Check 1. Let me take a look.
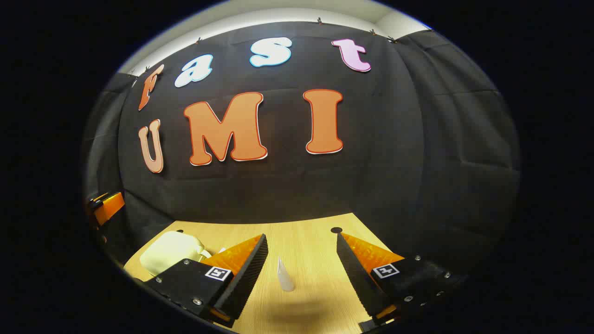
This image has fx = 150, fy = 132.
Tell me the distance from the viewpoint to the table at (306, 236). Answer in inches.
The table at (306, 236) sits about 22.9 in away.
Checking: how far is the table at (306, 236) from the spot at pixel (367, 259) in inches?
About 21.9 in.
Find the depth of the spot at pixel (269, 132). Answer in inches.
Roughly 22.1 in from the viewpoint.
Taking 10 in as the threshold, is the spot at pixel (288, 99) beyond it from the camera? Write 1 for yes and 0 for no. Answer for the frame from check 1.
1
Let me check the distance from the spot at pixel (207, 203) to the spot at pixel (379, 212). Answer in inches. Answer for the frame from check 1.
Around 35.4 in.
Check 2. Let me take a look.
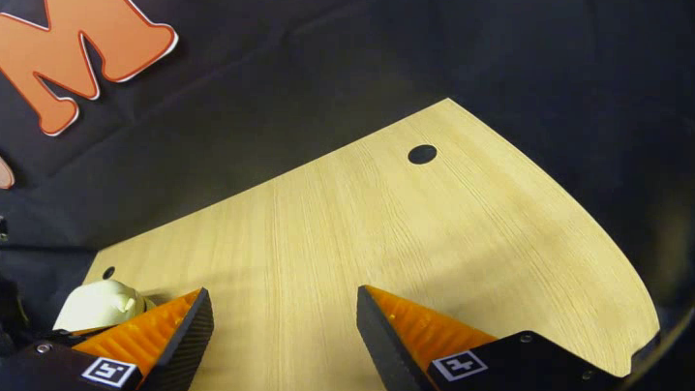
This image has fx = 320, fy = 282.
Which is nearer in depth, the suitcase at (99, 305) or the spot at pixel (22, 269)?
Closer: the suitcase at (99, 305)
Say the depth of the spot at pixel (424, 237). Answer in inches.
It's about 17.9 in away.
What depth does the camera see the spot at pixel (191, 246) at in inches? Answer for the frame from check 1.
It's roughly 12.7 in from the lens.
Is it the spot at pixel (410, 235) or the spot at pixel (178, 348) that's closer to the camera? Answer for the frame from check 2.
The closer one is the spot at pixel (178, 348).
